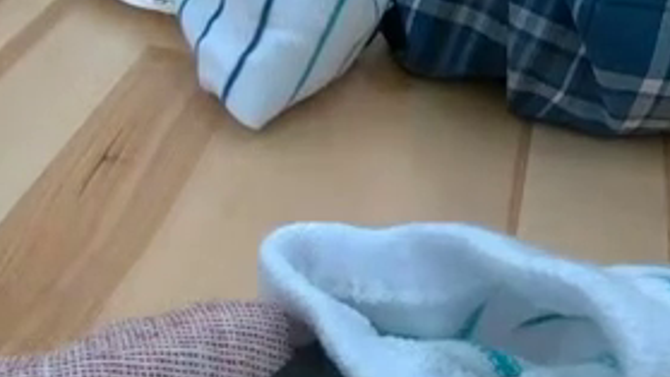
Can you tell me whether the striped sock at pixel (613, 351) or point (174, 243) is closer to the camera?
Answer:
the striped sock at pixel (613, 351)
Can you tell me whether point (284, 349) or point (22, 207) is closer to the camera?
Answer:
point (284, 349)
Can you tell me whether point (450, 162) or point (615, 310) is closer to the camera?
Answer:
point (615, 310)
